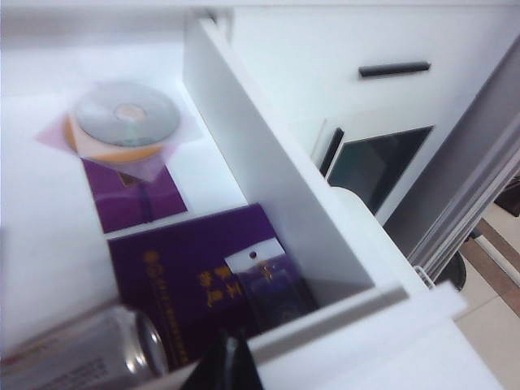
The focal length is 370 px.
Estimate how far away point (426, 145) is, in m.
0.895
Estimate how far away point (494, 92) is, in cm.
78.9
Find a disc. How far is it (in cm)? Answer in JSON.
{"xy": [122, 114], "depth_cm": 46.2}
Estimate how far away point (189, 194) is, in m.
0.408
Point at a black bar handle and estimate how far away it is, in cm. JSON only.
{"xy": [387, 69], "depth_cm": 60.5}
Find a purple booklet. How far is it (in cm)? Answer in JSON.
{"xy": [128, 201], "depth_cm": 38.6}
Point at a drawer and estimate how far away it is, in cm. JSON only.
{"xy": [244, 160], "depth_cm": 39.8}
